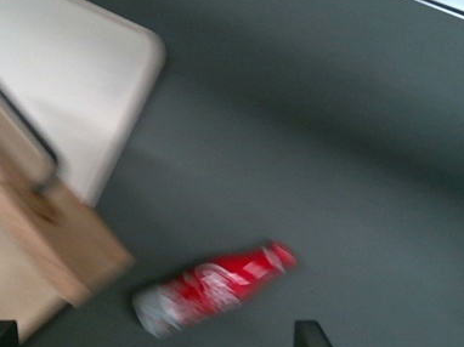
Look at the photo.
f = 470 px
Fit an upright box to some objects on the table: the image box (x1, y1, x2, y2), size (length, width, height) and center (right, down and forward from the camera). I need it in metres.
1. red bottle: [132, 241, 296, 337]; [0.192, 0.061, 0.049]; [-0.019, 0.132, 0.564] m

